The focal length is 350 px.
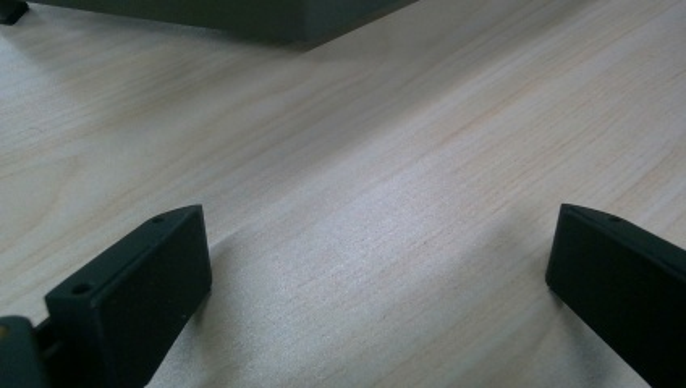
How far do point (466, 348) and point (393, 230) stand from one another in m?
0.046

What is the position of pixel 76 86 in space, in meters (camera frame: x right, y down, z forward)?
(-0.140, -0.057, 0.182)

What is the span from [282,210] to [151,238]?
0.063m

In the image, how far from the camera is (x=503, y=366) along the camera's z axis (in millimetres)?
110

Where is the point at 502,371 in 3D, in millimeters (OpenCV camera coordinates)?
(50, 55, 109)

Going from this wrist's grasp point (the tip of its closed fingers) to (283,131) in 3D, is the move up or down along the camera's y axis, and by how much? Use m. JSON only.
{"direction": "up", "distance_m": 0.036}

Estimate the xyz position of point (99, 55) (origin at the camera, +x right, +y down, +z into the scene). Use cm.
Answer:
(-13.6, -7.8, 19.5)

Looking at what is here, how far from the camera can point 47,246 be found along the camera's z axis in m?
0.136

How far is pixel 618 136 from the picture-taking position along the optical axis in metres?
0.153

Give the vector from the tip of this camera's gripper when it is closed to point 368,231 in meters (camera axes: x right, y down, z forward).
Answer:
(0.000, 0.007, 0.019)

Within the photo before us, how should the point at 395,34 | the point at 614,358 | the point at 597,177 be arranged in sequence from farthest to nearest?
the point at 395,34 → the point at 597,177 → the point at 614,358

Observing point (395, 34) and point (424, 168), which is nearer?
point (424, 168)

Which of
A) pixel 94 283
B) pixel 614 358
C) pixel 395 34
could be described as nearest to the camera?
pixel 94 283

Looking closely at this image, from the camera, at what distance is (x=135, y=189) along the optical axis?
147 millimetres

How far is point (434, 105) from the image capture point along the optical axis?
0.162 m

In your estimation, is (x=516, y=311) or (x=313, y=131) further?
(x=313, y=131)

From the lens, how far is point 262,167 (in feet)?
0.486

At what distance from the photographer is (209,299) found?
120mm

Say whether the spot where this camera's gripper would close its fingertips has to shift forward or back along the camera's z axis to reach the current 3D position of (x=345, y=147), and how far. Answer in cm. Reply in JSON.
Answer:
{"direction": "forward", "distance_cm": 3.8}

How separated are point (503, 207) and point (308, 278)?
0.080 metres

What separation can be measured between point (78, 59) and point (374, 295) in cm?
20.6

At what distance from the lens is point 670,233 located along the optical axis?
0.427 ft

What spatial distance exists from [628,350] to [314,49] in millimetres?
177

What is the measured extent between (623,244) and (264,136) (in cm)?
13.2

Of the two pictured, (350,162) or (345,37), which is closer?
(350,162)

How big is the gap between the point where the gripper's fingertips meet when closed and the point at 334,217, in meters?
0.026

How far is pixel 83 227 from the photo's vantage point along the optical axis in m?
0.140
